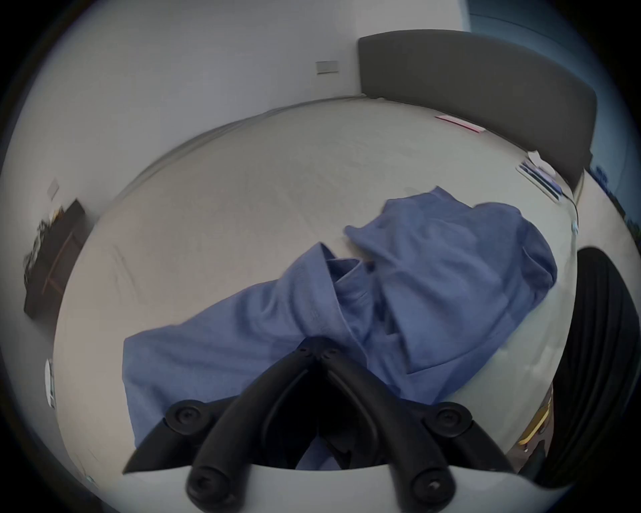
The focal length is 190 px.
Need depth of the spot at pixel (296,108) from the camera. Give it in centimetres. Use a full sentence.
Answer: The depth of the spot at pixel (296,108) is 85.3 cm.
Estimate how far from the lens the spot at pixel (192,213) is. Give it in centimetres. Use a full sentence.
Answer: The range from the camera to the spot at pixel (192,213) is 27.4 cm.
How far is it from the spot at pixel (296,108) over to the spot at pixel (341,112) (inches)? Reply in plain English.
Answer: Straight-line distance, the spot at pixel (296,108) to the spot at pixel (341,112): 16.1 in.
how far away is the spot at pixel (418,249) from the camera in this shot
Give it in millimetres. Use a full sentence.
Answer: The camera is separated from the spot at pixel (418,249) by 156 mm.
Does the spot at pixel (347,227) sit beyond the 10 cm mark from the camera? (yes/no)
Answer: yes
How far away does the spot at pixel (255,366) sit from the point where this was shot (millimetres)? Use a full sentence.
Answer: Measured from the camera, the spot at pixel (255,366) is 125 mm away.
